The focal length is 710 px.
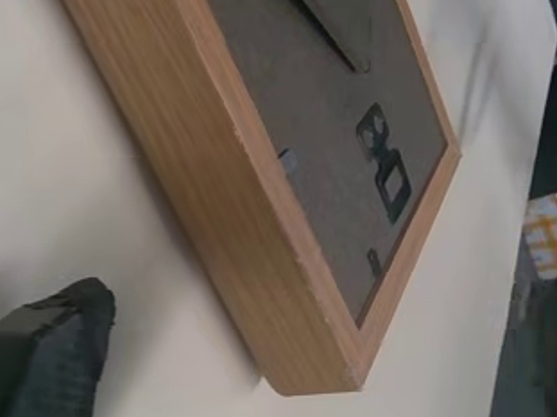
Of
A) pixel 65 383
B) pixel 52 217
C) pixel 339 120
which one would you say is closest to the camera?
pixel 65 383

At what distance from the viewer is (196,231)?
0.131 metres

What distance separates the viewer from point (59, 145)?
0.381 ft

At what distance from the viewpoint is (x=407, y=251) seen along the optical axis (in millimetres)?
187

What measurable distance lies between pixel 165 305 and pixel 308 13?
0.248 ft

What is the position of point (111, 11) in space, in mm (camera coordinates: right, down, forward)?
(-27, -32, 116)

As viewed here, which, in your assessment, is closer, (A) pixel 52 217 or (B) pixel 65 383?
(B) pixel 65 383

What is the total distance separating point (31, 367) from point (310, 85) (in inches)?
3.84

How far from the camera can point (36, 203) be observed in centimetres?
10.9

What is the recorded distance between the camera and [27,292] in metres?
0.104

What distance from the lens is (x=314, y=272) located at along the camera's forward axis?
0.430 feet

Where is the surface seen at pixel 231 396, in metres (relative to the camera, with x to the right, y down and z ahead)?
(-0.010, 0.039, 0.143)

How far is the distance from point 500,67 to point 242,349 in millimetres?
308

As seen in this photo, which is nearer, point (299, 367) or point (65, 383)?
point (65, 383)

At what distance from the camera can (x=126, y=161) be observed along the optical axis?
12.8cm

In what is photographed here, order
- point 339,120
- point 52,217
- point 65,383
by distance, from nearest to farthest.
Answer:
1. point 65,383
2. point 52,217
3. point 339,120

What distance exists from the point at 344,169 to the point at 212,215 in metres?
0.042

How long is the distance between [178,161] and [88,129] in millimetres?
16

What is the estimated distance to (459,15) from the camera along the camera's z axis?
351 mm

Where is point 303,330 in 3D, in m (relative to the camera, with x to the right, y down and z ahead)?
(0.005, 0.023, 0.135)

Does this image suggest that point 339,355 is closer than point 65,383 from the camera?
No

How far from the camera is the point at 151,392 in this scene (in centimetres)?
12.2

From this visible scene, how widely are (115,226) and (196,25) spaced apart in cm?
3.7
